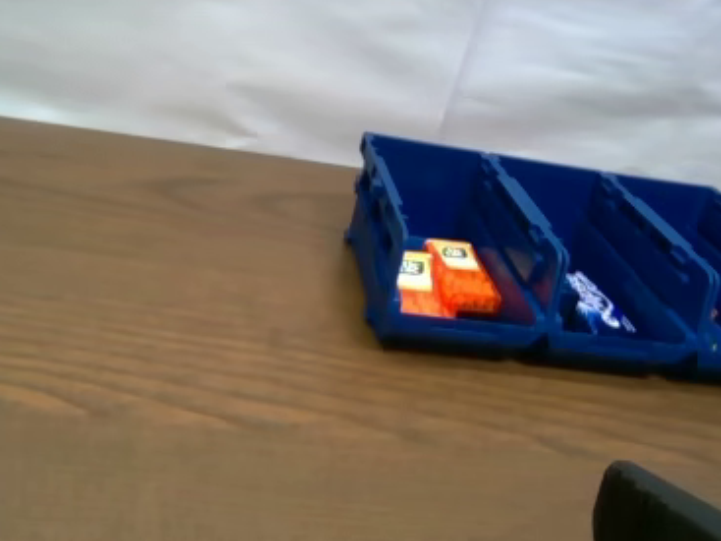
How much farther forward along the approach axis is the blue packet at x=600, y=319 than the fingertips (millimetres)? 296 mm
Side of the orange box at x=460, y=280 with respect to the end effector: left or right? right
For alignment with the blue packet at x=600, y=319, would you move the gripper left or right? right
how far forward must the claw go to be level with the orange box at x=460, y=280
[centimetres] 29.4 cm
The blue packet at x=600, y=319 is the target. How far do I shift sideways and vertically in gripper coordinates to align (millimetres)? right by 193 mm and down by 143 mm
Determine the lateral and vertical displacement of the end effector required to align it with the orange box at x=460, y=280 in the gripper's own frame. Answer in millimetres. right by 99 mm and down by 116 mm
